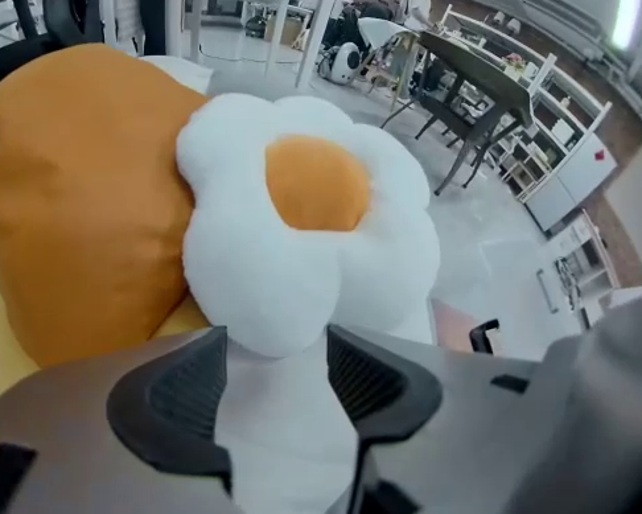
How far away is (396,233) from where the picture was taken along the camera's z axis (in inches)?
7.89

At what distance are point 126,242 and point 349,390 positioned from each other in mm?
172

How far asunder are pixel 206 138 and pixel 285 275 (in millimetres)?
134

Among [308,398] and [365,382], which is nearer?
[365,382]

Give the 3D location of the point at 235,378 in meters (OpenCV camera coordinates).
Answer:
(-0.074, 0.116, 0.163)

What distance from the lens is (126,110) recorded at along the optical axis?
0.110 metres

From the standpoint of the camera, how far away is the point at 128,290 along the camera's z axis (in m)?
0.111

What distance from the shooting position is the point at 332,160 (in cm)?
20.2

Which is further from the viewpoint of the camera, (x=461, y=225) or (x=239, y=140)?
(x=461, y=225)

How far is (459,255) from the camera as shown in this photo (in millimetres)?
850

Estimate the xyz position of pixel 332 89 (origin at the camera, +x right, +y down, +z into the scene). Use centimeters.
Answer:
(16.8, -149.6, 146.2)

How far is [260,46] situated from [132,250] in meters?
3.433

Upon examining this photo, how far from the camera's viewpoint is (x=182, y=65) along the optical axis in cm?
25.8

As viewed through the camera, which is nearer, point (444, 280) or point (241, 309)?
point (241, 309)

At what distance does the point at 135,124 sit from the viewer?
0.380ft

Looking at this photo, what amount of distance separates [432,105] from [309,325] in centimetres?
134.6

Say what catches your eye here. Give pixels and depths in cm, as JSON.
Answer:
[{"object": "white petal", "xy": [254, 309], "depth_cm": 13.7}]

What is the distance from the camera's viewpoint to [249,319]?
138 millimetres
